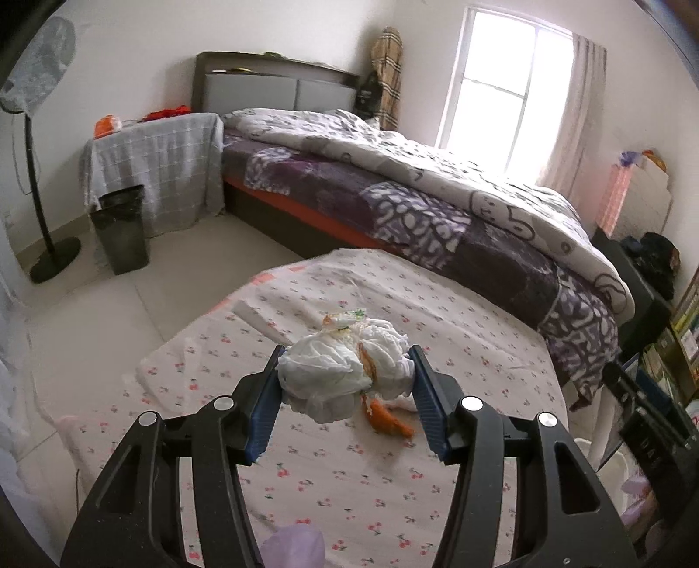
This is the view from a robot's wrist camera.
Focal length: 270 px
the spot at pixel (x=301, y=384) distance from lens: 3.6 inches.
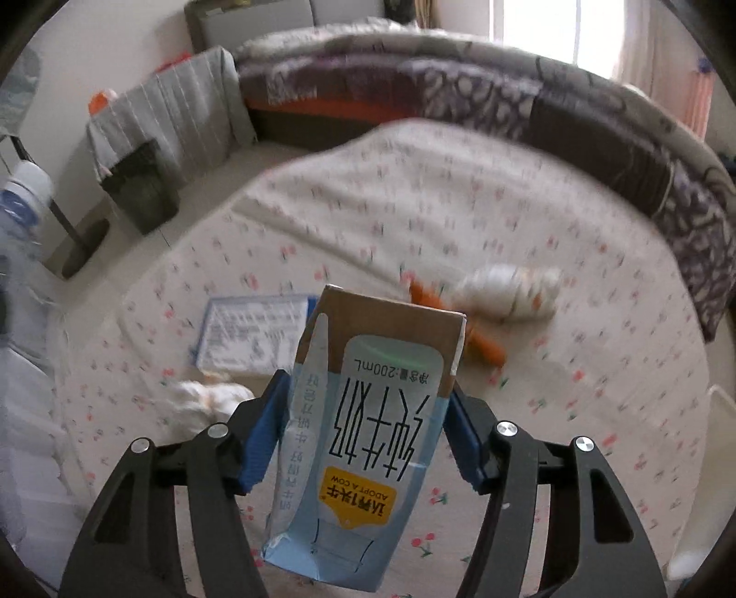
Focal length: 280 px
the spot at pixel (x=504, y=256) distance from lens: 8.7 inches.
